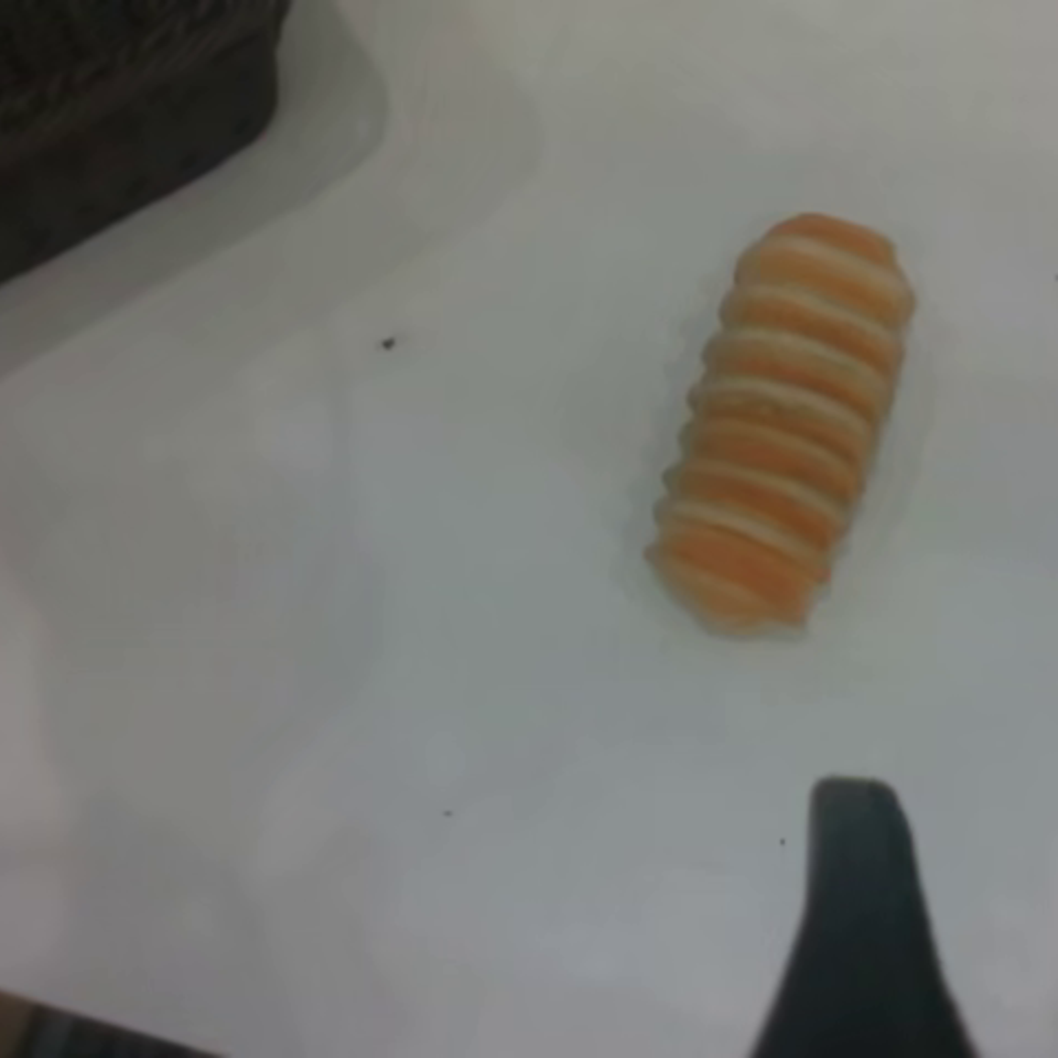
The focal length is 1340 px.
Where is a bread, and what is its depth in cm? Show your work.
Position in the image: (783, 419)
Endpoints: (717, 630), (847, 220)
Size in the image = sqrt((847 - 717)^2 + (630 - 220)^2) = 430 px
Actual size ≈ 14.5 cm
Depth = focal length * actual size / size in the image = 1340 * 14.5 / 430 = 45.2 cm
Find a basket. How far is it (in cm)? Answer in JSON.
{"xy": [102, 113], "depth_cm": 45.2}
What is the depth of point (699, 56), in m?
0.522
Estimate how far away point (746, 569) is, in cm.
40.7
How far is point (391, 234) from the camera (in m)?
0.504
